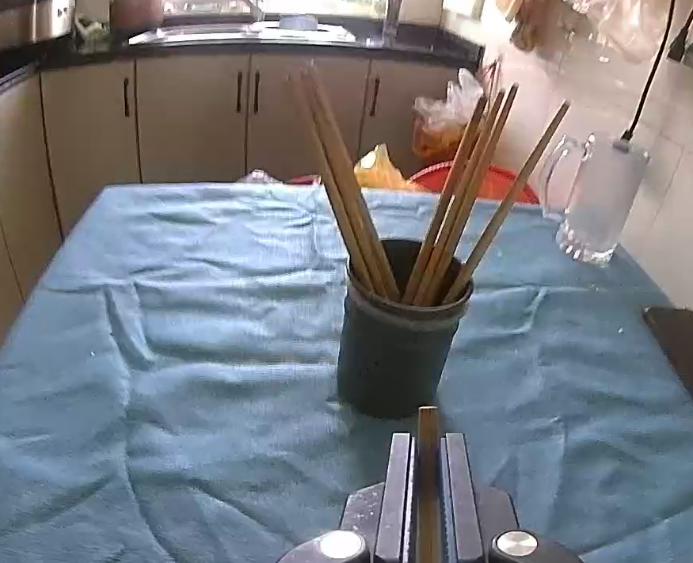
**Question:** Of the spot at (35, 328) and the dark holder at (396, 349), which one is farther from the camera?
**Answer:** The spot at (35, 328).

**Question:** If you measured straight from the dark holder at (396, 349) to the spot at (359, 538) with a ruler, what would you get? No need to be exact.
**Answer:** About 22 centimeters.

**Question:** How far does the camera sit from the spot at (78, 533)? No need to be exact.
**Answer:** About 23 centimeters.

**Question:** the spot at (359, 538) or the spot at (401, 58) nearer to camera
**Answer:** The spot at (359, 538).

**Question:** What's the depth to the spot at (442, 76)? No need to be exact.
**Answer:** About 142 centimeters.

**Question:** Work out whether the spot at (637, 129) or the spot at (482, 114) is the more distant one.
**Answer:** The spot at (637, 129).

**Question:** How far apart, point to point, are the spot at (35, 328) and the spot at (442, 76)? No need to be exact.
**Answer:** About 138 centimeters.

